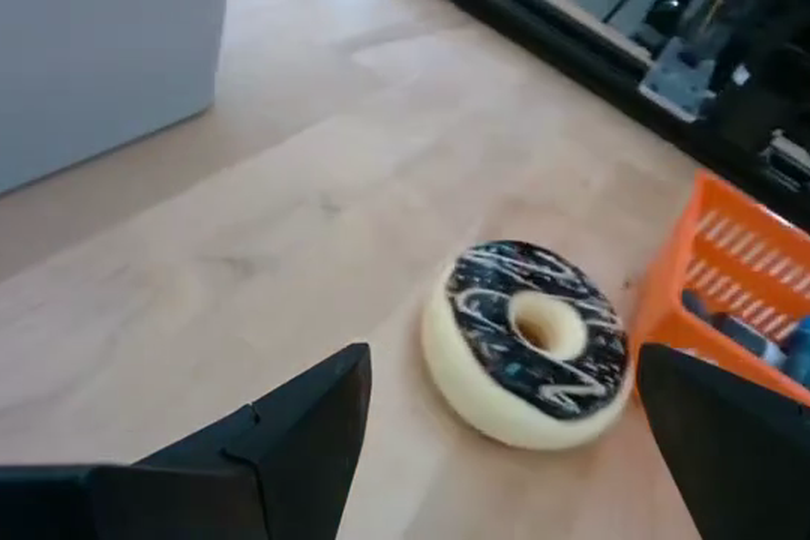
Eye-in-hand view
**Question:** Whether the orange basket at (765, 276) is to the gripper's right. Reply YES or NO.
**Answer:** YES

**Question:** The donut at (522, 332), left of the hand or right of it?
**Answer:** Should be right.

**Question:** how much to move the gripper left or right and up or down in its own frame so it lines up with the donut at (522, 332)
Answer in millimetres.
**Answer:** To center the donut at (522, 332) on the tool axis, the gripper moves 13 millimetres to the right and 24 millimetres down.

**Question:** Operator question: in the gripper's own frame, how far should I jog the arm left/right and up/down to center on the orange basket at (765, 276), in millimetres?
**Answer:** Move the gripper 143 millimetres to the right and 28 millimetres down.

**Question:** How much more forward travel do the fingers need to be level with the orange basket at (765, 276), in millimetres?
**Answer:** About 131 millimetres, forward only.

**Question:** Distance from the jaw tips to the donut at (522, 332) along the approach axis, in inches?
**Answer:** That'd be 2.4 inches.

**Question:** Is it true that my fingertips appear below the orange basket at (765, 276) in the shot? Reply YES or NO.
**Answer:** YES.

